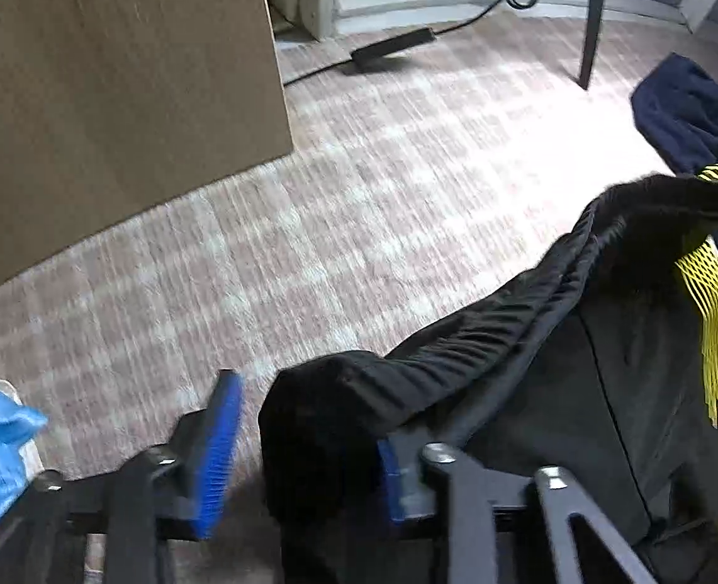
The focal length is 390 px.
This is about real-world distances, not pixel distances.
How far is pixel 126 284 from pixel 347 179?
0.155 metres

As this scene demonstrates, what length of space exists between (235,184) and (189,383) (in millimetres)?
127

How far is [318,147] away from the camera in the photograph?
0.246 m

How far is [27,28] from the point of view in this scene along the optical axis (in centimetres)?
9.5

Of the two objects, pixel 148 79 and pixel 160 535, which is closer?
pixel 160 535

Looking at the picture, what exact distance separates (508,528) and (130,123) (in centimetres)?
24.2

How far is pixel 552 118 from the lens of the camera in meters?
0.280

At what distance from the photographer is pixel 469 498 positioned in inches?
2.61

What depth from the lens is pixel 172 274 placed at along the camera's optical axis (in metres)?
0.213

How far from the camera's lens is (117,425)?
18.5cm

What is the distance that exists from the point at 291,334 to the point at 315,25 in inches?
10.24

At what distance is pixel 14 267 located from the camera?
0.197 m

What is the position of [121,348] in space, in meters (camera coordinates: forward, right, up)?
(0.197, -0.139, -0.036)

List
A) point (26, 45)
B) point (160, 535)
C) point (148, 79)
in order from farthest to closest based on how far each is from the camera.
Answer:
point (148, 79) → point (26, 45) → point (160, 535)

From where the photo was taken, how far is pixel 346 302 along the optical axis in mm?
219

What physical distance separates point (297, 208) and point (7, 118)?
0.604ft

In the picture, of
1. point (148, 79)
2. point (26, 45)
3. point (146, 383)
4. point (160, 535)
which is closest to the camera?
point (160, 535)

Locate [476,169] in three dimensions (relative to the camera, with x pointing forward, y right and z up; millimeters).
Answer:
(254, 84, 83)

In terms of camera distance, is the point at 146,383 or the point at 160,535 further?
the point at 146,383

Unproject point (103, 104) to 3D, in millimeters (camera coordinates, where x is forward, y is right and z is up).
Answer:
(155, -133, 100)

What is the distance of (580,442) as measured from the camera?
19.6 centimetres

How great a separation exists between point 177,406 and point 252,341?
58 mm

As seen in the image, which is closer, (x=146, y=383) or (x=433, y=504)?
(x=433, y=504)
